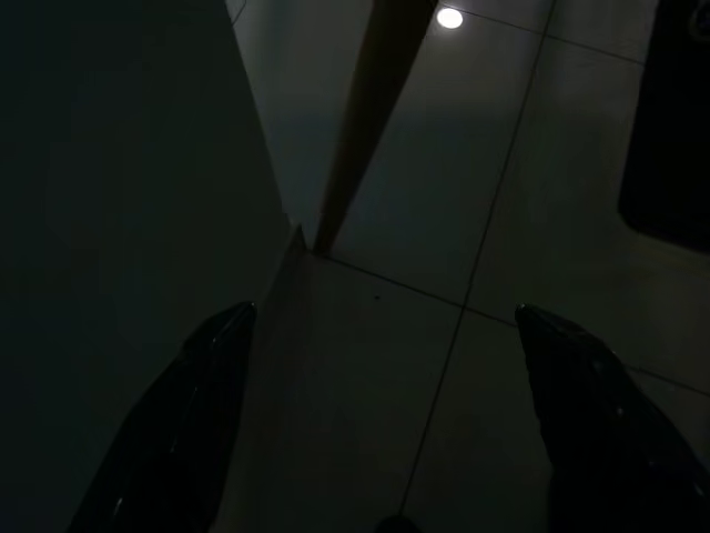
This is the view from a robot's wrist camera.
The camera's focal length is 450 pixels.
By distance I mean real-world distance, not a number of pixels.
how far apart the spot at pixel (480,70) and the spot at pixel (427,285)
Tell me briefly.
They're about 45.3 cm apart.
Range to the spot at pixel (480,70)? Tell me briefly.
It's 88.7 cm away.
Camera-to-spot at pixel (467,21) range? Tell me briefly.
Looks like 91.9 cm.
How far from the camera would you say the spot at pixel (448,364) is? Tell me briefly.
I'd estimate 71.9 cm.
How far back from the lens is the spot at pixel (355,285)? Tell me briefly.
Around 76.1 cm.
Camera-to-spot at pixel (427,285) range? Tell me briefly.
Somewhere near 76.0 cm.
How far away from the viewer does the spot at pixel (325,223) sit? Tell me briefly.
Maybe 70.3 cm.
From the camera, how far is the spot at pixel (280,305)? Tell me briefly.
Its depth is about 73.7 cm.
